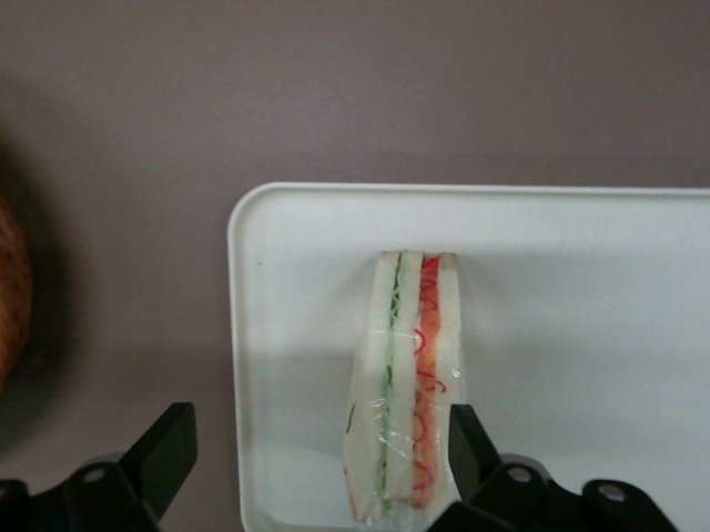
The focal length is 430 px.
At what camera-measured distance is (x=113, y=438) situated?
316 millimetres

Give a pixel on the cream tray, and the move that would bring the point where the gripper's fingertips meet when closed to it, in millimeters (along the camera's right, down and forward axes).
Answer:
[577, 310], offset (152, -27, 110)

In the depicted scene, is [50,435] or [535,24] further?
[50,435]

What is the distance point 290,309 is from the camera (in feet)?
0.941

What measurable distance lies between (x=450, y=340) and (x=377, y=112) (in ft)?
0.470

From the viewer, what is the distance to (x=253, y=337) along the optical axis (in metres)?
0.291

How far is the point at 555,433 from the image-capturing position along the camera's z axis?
11.40 inches

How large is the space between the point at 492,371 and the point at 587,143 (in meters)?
0.154

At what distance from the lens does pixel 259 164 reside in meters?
0.273

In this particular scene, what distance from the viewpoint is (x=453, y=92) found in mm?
256

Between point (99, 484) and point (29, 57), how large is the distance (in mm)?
293

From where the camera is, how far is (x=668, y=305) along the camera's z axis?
26.9 centimetres

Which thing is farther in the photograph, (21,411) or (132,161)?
(21,411)

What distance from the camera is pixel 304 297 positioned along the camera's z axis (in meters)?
0.285

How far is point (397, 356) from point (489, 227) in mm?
105

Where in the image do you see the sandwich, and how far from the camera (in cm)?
(405, 377), 21.4 cm

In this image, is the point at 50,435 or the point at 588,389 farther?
the point at 50,435

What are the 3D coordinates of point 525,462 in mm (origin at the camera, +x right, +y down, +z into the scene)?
(42, 49, 109)

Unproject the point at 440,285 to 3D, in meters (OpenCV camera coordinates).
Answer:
(0.048, 0.008, 0.248)
